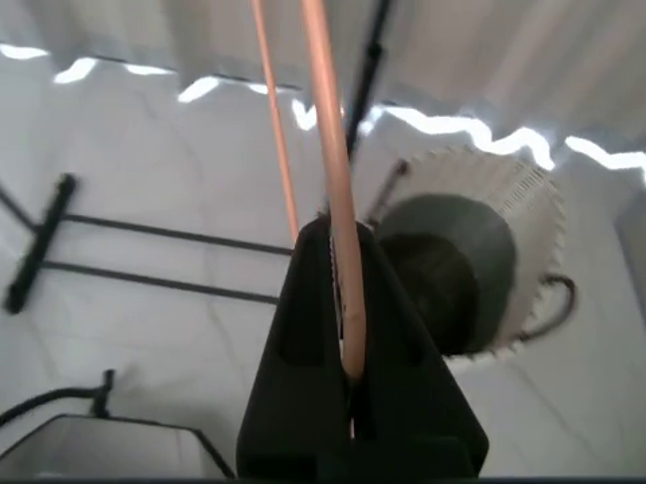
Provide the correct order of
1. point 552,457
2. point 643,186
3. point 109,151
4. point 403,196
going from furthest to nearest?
1. point 643,186
2. point 109,151
3. point 552,457
4. point 403,196

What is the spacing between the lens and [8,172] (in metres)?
1.175

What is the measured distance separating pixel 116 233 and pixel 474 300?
930 mm

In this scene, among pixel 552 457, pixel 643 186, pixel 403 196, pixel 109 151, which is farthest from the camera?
pixel 643 186

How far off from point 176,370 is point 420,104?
3.469 ft

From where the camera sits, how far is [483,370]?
111.5cm

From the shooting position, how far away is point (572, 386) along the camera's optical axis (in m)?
1.127

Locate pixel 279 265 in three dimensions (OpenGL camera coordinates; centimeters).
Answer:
(-12.0, -6.3, -116.4)

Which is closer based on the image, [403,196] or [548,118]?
[403,196]

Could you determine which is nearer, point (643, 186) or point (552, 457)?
point (552, 457)

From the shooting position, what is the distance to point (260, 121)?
4.477ft

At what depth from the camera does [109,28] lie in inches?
49.84

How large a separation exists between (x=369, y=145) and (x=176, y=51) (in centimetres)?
64.0

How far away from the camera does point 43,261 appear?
1.071m

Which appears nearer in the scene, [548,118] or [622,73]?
[622,73]

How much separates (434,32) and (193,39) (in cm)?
67.4

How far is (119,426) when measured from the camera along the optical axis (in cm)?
68.6

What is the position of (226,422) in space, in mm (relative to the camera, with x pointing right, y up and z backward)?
(-222, -414, -980)

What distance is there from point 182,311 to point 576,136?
1.292 meters

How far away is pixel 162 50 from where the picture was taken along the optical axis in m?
1.313

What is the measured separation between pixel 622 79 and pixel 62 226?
1549mm

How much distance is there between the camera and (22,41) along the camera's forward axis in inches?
51.79

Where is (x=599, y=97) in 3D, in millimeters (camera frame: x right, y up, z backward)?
(768, 403, -1252)
